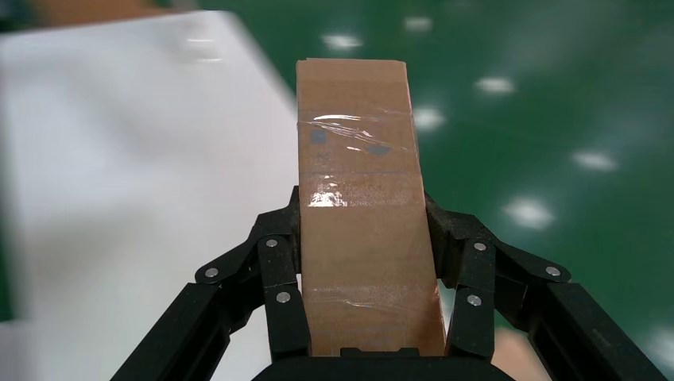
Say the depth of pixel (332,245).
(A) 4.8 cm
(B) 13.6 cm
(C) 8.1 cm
(B)
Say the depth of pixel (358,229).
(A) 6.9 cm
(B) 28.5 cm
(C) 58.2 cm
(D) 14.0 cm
(D)
